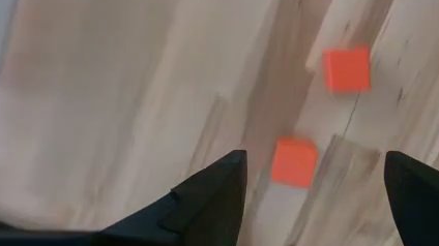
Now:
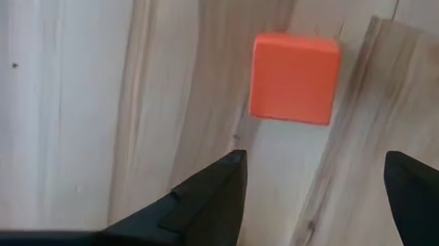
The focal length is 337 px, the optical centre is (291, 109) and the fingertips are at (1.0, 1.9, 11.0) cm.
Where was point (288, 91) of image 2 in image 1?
[291, 169]
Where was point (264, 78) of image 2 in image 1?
[280, 162]
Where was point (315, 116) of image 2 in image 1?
[302, 181]
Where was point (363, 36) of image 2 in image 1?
[328, 144]
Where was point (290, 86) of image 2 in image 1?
[292, 167]
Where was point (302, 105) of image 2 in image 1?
[296, 176]
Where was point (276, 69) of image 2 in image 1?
[287, 158]
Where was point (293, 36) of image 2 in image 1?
[294, 140]
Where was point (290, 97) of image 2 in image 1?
[292, 173]
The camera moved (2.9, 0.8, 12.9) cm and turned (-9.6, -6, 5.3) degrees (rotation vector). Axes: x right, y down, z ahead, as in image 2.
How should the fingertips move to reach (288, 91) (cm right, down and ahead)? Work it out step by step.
Same point in image 1: (291, 169)
Lens distortion: small
Corrected for the turn = (291, 169) rotated by (9.6, 6, -5.3) degrees = (329, 110)
Parallax in x = 329 - 288 = 41 px
Pixels from centre = 329 - 291 = 38 px
Depth = (focal length * move right - pixels from centre * move ahead) / parallax = (337 * 2.9 - 38 * 12.9) / 41 = (977.3 - 490.2) / 41 = 487.1 / 41 = 11.9 cm
Right of the camera = (x - centre x) * depth / focal length = (288 - 291) * 11.9 / 337 = -0.1 cm
Down from the camera = (y - centre y) * depth / focal length = (91 - 109) * 11.9 / 337 = -0.6 cm
From the fingertips = (right, down, depth) - fingertips = (-0.1, -0.6, 11.9) - (1.0, 1.9, 11.0) = (-1.1, -2.5, 0.9) cm
Is that point where the fingertips would close? no
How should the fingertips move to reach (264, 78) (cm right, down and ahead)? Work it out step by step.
Same point in image 1: (280, 162)
Lens distortion: small
Corrected for the turn = (280, 162) rotated by (9.6, 6, -5.3) degrees = (318, 104)
Parallax in x = 318 - 264 = 54 px
Pixels from centre = 318 - 291 = 27 px
Depth = (focal length * move right - pixels from centre * move ahead) / parallax = (337 * 2.9 - 27 * 12.9) / 54 = (977.3 - 348.3) / 54 = 629 / 54 = 11.6 cm
Right of the camera = (x - centre x) * depth / focal length = (264 - 291) * 11.6 / 337 = -0.9 cm
Down from the camera = (y - centre y) * depth / focal length = (78 - 109) * 11.6 / 337 = -1.1 cm
From the fingertips = (right, down, depth) - fingertips = (-0.9, -1.1, 11.6) - (1.0, 1.9, 11.0) = (-1.9, -3.0, 0.6) cm
Is that point where the fingertips would close? no
